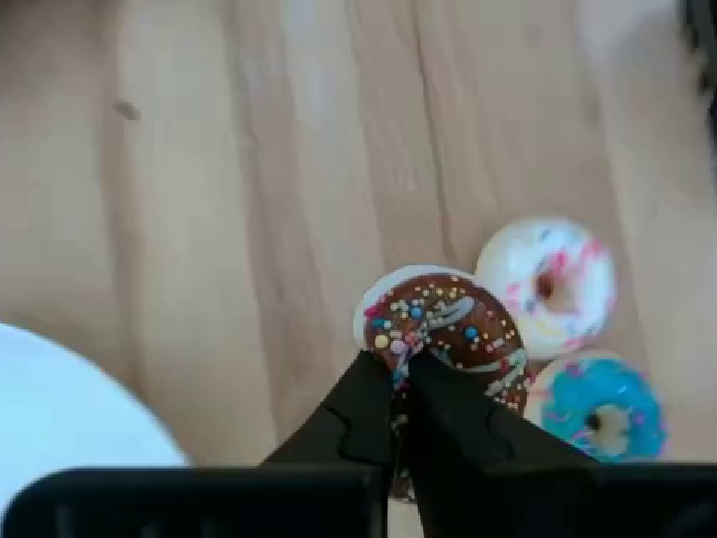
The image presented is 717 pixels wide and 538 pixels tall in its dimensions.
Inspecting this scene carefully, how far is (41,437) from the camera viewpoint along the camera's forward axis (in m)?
0.159

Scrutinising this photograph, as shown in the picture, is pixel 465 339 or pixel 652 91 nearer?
pixel 465 339

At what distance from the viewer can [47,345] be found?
15.4 cm

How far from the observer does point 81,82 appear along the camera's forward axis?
17.5cm

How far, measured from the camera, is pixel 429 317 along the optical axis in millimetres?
100

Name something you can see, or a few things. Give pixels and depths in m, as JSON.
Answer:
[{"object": "small brown sprinkled donut", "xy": [447, 328], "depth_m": 0.101}]

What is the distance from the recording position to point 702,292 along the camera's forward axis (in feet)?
0.666

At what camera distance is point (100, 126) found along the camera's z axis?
178mm

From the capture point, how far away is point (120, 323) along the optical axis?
6.83 inches

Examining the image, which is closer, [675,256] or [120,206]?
[120,206]

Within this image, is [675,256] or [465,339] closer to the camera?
[465,339]

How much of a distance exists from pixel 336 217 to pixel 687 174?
0.150 meters

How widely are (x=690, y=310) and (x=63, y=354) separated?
0.239 m

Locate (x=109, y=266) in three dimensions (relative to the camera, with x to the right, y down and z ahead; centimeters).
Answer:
(-9.2, -0.1, 17.5)

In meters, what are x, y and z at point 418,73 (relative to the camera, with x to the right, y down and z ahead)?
(0.025, -0.080, 0.199)

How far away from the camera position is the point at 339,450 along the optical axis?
0.062 m

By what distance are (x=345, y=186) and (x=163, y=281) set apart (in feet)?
0.256

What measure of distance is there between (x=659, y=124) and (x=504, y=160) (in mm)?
71
